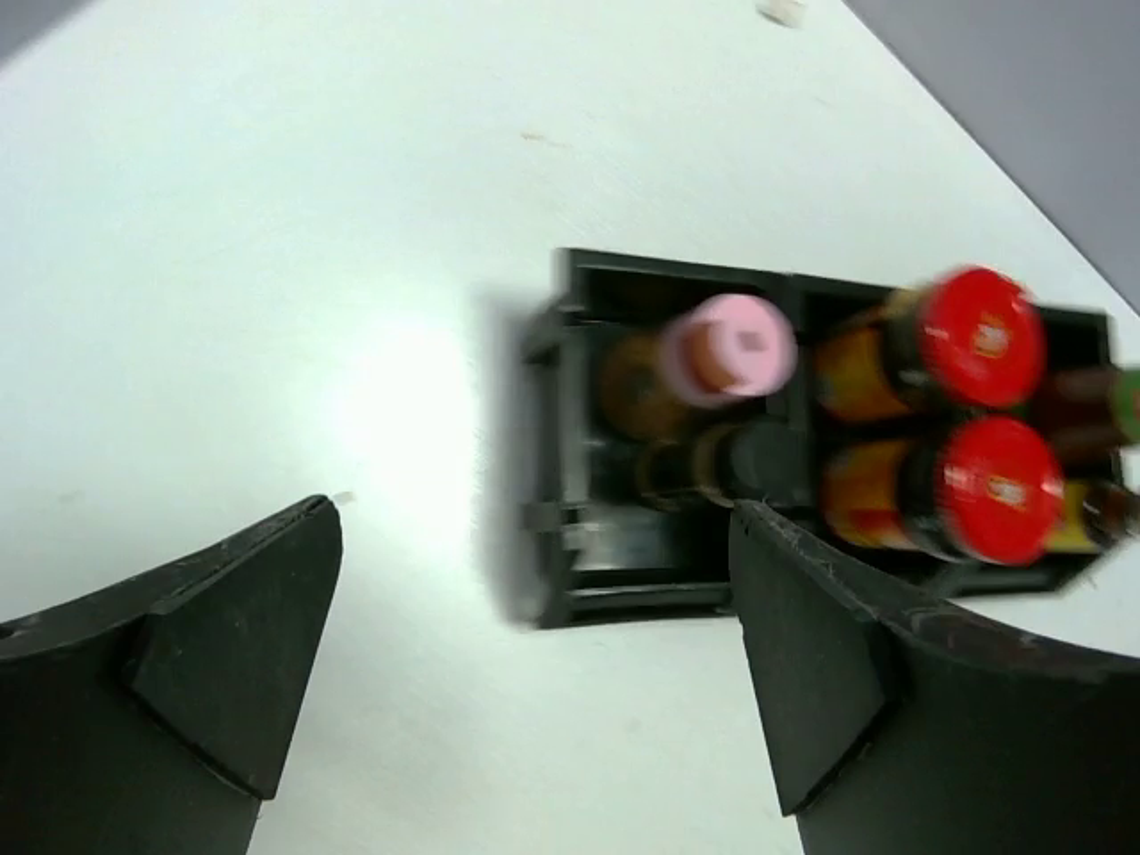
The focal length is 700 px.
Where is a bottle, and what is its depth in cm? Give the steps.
Pixel: (955, 342)
Opposite edges: (922, 288), (934, 412)
Span in the image = √((934 − 922)² + (412 − 288)²) = 125 px
Physical span ≈ 5.9 cm
Distance = focal length × physical span ÷ span in the image = 700 × 5.9 ÷ 125 = 33.0 cm
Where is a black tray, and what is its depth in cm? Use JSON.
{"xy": [618, 560], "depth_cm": 39.4}
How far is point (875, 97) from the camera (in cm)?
49.9
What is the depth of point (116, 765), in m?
0.076
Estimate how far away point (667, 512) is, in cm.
40.0
